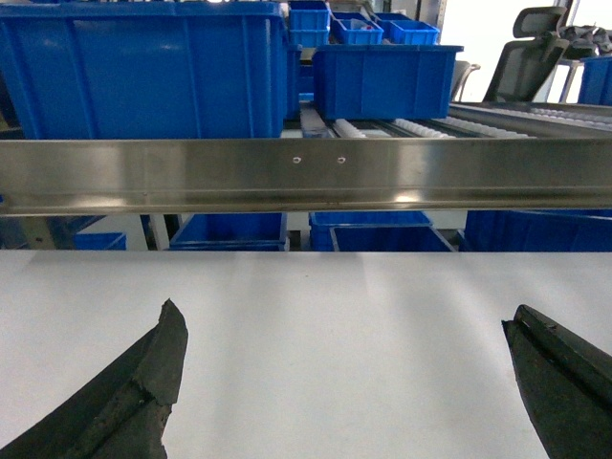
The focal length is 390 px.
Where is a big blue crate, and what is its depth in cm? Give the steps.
Position in the image: (398, 80)
Edges: (315, 82), (450, 82)
Span in pixels = 450 - 315 = 135 px
Real span: about 33.0 cm
Distance = focal length * real span / span in pixels = 390 * 33.0 / 135 = 95.3 cm
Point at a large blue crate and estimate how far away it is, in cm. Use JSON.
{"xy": [321, 241], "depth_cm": 124.6}
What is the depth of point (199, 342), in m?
0.433
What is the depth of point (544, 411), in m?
0.085
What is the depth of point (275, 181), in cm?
50.4
